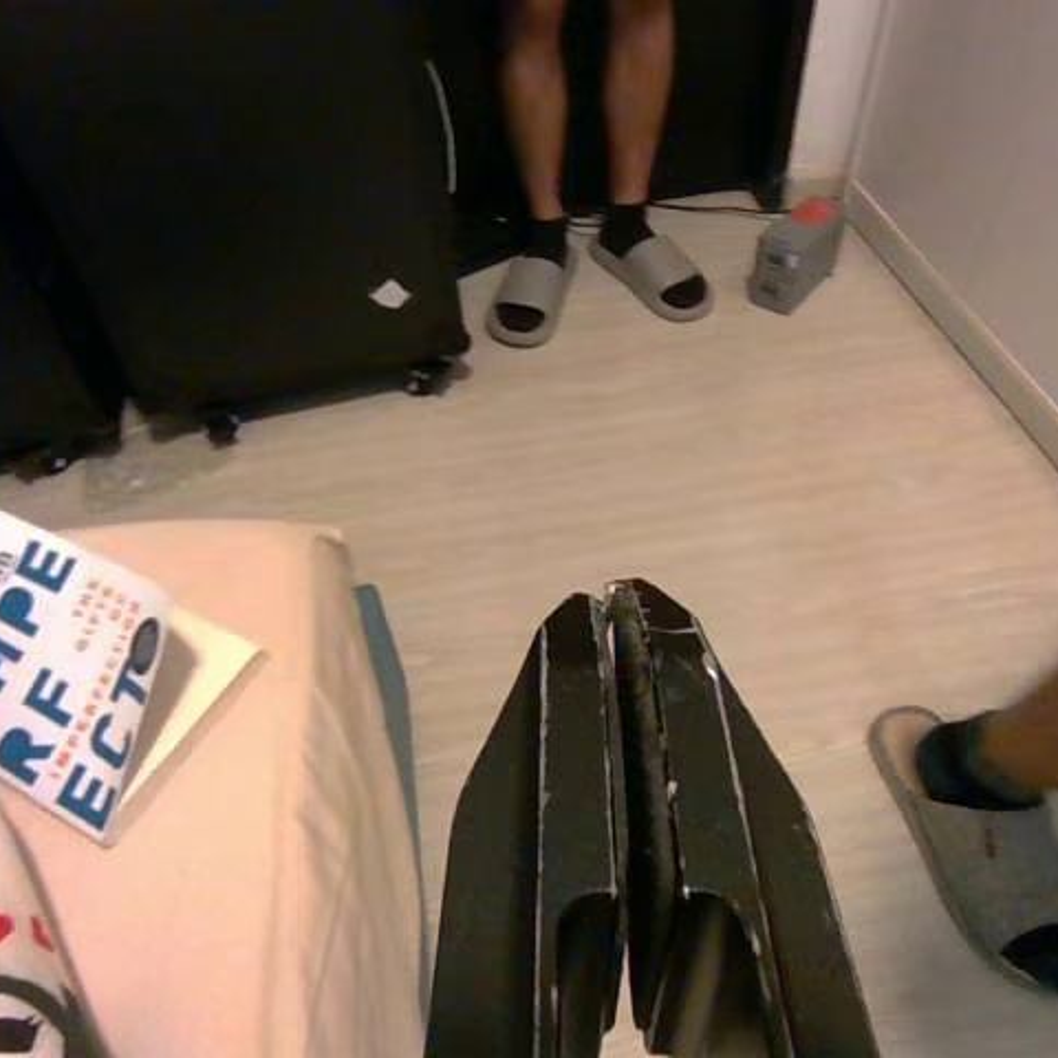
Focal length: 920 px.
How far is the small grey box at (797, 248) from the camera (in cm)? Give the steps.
Real size ≈ 17.8 cm
Opposite edges: (784, 311), (808, 199)
Apparent size = √((808 − 784)² + (311 − 199)²) = 115 px
Distance = focal length × real size ÷ apparent size = 920 × 17.8 ÷ 115 = 142.4 cm
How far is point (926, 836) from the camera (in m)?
0.875
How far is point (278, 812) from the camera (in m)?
0.524
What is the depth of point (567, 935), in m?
0.068
